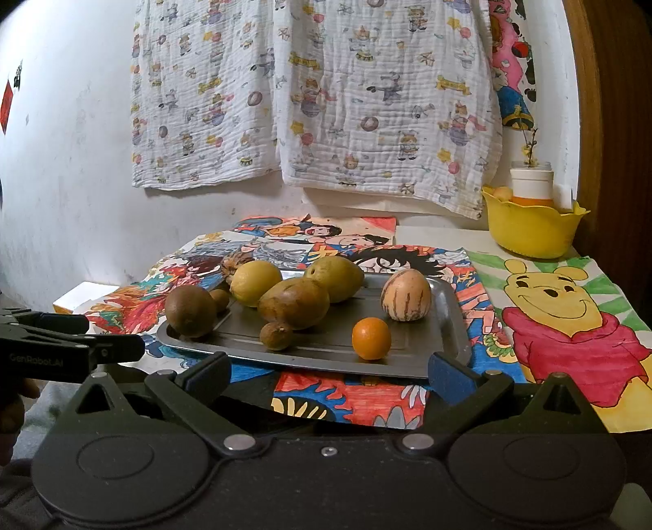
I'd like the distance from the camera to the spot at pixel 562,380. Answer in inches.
2.8
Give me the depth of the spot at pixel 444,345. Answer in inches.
10.3
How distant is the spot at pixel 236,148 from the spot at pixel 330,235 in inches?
12.3
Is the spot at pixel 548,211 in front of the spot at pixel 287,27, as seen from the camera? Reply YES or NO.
YES
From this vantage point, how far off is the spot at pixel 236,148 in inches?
25.4
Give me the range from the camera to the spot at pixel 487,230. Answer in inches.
23.6
